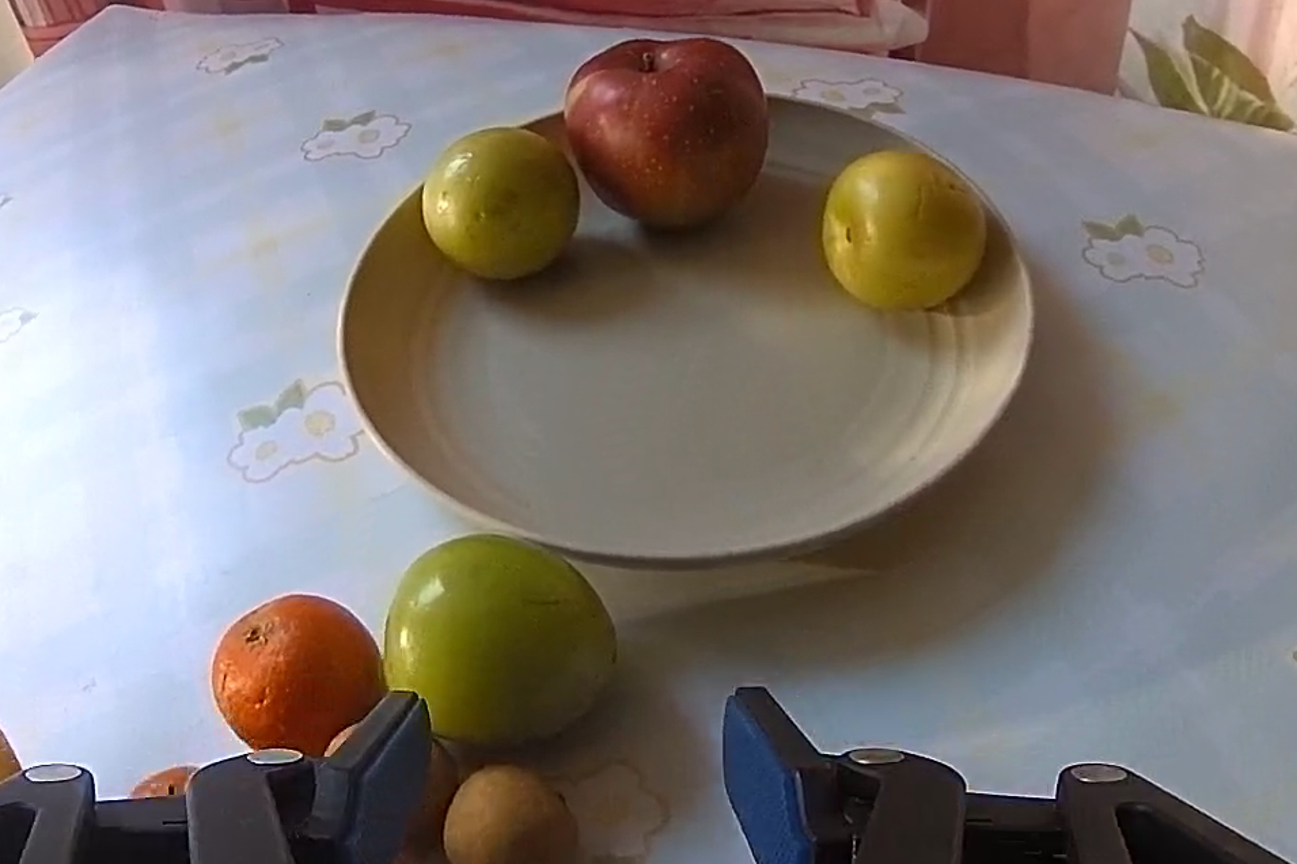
In the real world, how wide is the apple located at (664, 121)? Tell me briefly.
roughly 6.1 cm
In the real world, how wide is the green fruit located at (499, 636)? Tell me briefly.
roughly 4.7 cm
how far is the plate located at (694, 397) from the green fruit located at (499, 636) in real life
Tell me briefly.
I'd say 10.7 cm.
